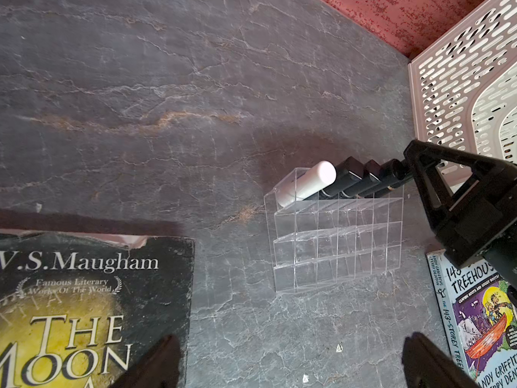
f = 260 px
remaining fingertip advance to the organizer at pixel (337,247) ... 0.188 m
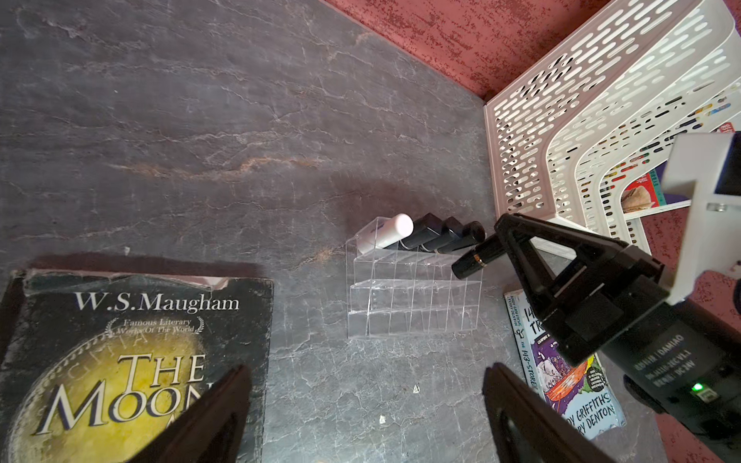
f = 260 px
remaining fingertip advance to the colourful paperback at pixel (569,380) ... 0.176 m
